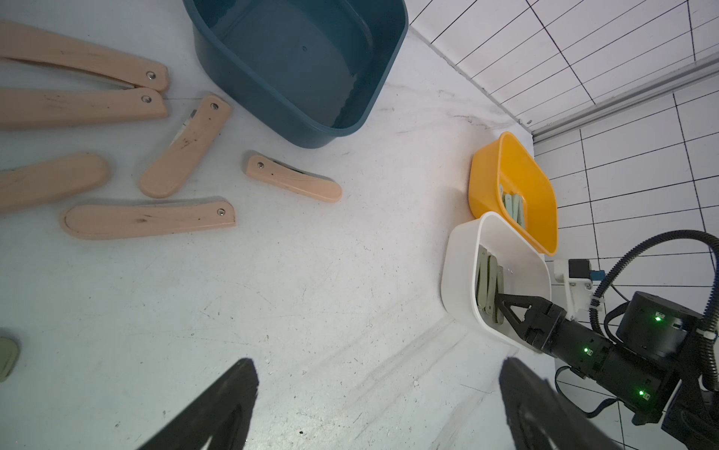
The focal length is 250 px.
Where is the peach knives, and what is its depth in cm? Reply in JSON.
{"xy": [185, 144], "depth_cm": 20.4}
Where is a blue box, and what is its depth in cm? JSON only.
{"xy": [233, 58], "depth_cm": 18.4}
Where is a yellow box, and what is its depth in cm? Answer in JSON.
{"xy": [484, 183], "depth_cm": 42.0}
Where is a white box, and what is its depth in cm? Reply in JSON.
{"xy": [461, 272], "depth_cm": 35.0}
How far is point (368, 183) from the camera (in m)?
0.326
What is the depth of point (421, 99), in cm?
41.7
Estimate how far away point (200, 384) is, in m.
0.197
